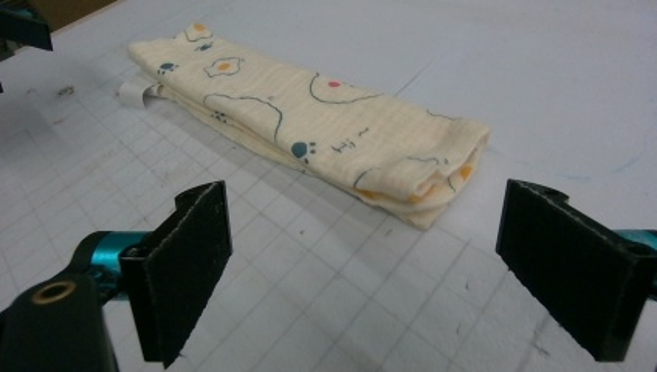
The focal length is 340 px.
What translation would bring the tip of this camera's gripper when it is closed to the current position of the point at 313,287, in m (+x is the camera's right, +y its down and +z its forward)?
(-0.015, 0.040, 0.042)

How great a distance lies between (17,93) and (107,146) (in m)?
0.19

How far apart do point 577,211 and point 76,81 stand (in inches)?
16.71

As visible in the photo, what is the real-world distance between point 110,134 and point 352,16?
23.4 cm

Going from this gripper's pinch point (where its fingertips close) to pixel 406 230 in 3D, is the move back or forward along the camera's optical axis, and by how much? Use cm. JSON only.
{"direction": "forward", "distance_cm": 5.2}

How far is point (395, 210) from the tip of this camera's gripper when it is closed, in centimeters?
5.1

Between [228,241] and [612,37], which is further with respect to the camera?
[612,37]

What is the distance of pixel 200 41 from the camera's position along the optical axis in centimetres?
30.5

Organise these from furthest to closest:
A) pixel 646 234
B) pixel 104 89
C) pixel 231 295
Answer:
1. pixel 104 89
2. pixel 231 295
3. pixel 646 234

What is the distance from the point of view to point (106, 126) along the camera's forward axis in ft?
0.90

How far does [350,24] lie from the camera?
12.06 inches

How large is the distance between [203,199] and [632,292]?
0.09 meters

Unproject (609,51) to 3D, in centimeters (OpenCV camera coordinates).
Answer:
(18.4, -8.7, 21.8)

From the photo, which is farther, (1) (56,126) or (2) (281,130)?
(1) (56,126)

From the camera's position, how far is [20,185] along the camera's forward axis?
0.811ft

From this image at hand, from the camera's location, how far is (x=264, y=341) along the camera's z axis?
14.3 cm

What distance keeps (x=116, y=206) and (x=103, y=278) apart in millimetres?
171

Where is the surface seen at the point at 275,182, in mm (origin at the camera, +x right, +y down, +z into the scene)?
(-31, -2, 200)

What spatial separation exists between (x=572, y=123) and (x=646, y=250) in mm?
154

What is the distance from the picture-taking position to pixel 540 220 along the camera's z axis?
0.270 feet

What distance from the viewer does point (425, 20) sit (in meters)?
0.29

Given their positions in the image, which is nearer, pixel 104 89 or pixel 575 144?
pixel 575 144

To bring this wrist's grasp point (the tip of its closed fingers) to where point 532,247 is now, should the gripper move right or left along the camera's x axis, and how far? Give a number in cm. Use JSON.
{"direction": "right", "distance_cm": 4.3}

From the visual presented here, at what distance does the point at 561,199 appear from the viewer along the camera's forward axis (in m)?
0.08

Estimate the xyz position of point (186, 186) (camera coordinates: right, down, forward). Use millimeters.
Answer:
(-89, 1, 212)

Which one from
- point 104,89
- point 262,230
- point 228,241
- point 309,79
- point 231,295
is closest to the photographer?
point 228,241

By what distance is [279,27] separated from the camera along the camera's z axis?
32.9 centimetres
